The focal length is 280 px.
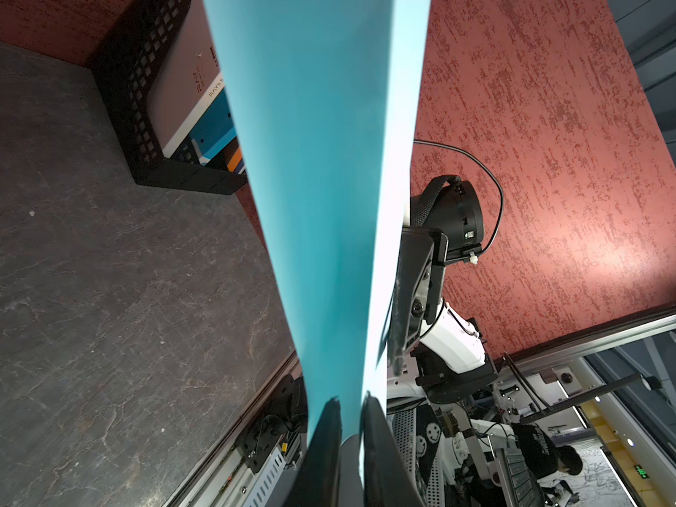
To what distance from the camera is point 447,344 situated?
390mm

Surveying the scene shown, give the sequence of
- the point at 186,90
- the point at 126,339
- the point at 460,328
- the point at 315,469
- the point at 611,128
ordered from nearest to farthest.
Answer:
the point at 315,469 → the point at 460,328 → the point at 126,339 → the point at 186,90 → the point at 611,128

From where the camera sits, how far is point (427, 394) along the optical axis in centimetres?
47.0

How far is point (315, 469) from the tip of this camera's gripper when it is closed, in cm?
3.1

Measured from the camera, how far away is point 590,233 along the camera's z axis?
0.626 meters

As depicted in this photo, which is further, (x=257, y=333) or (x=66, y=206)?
(x=257, y=333)

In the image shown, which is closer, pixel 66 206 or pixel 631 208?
pixel 66 206

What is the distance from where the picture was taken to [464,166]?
68.0 cm

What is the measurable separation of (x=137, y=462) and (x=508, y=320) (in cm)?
79.8

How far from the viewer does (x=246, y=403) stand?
0.589 meters

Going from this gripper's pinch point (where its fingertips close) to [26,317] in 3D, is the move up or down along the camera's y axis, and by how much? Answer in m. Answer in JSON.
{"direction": "down", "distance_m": 0.025}

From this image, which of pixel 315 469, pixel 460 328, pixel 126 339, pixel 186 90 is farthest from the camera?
pixel 186 90

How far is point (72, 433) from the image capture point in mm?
370

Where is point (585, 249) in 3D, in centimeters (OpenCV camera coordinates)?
(58.1, -1.0, 63.6)

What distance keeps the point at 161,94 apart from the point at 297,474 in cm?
65.4

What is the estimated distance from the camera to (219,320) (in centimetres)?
61.5

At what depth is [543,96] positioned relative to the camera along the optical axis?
60.1 cm

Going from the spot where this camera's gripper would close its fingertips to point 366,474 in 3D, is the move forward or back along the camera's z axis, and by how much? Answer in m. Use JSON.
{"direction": "back", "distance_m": 0.027}

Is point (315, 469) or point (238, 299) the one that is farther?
point (238, 299)

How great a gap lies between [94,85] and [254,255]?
460mm

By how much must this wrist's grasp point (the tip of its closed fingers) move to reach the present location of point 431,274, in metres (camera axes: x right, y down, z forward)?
(0.056, -0.037, 0.087)

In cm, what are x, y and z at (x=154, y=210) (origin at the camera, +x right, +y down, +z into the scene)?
(-36.7, -8.1, 59.4)

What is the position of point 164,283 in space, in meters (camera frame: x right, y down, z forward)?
(-0.321, 0.052, 0.549)

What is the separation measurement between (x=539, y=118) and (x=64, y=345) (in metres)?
0.929

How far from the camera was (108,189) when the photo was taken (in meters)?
0.534

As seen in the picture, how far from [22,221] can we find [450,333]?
604mm

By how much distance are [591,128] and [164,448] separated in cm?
97.3
